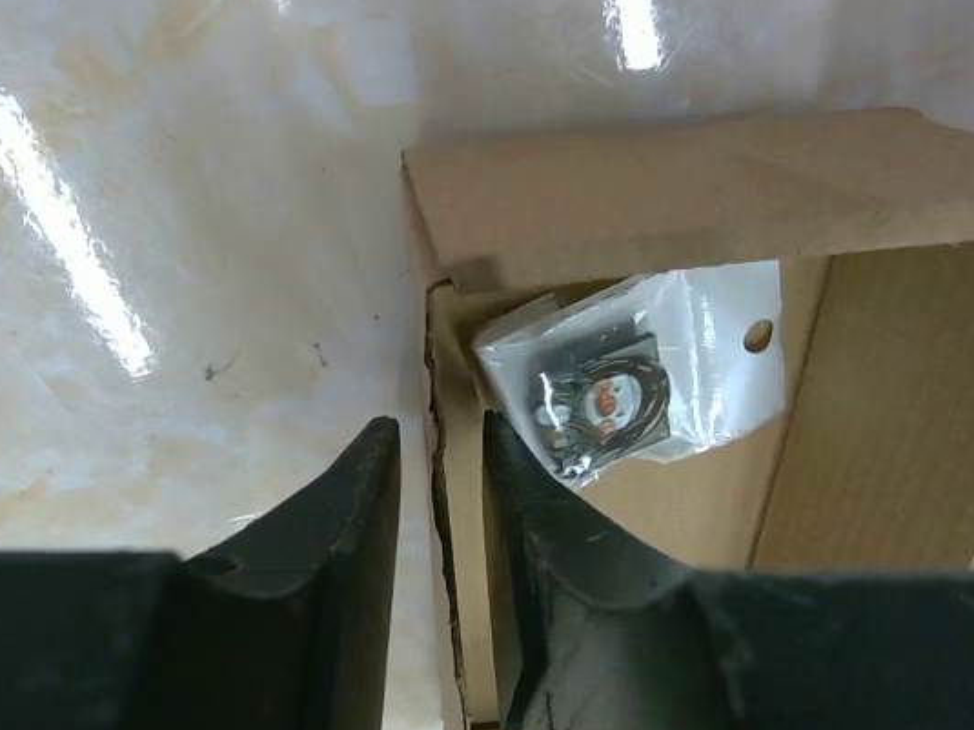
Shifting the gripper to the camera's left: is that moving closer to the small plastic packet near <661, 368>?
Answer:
no
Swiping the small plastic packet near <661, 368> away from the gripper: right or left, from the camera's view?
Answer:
right
